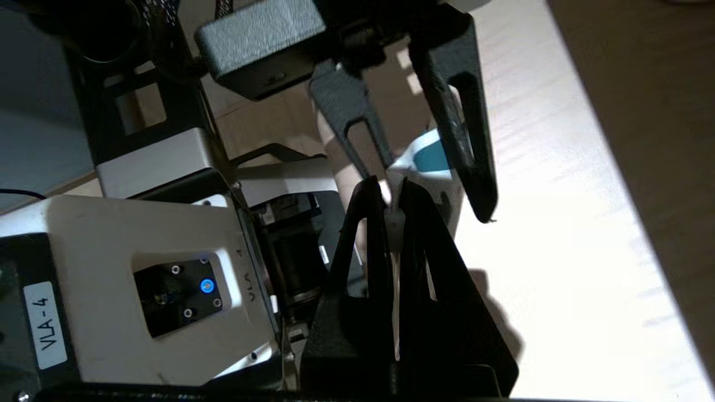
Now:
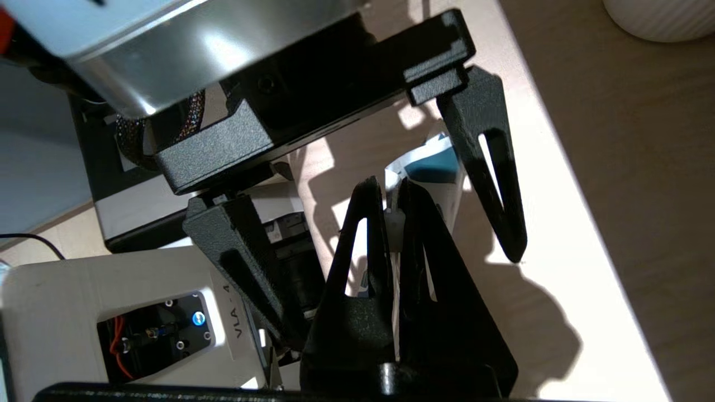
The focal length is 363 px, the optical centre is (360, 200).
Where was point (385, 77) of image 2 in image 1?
moved
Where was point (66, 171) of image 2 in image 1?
[41, 149]
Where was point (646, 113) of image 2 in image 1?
[666, 68]
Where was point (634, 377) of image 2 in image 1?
[654, 312]
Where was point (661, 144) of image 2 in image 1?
[679, 97]
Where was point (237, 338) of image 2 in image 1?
[251, 302]
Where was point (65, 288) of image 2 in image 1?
[103, 225]
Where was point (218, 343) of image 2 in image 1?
[233, 304]
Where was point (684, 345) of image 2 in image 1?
[699, 280]
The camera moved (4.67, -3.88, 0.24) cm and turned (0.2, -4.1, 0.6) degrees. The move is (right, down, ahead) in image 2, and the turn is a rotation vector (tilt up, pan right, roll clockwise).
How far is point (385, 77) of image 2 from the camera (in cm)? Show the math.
Same point in image 1: it moved, so can't triangulate
Depth by eye: about 11.1 cm
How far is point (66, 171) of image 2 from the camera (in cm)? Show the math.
Same point in image 1: (41, 149)
Lens distortion: small
Corrected for the turn = (41, 149) rotated by (-0.2, 4.1, -0.6) degrees = (84, 156)
Disparity in x = 84 - 66 = 18 px
Pixels from centre = 84 - 360 = -276 px
Depth = (focal length * move right - pixels from centre * move ahead) / disparity = (363 * 4.67 - (-276) * 0.24) / 18 = (1695.21 - (-66.24)) / 18 = 1761.45 / 18 = 97.9 cm
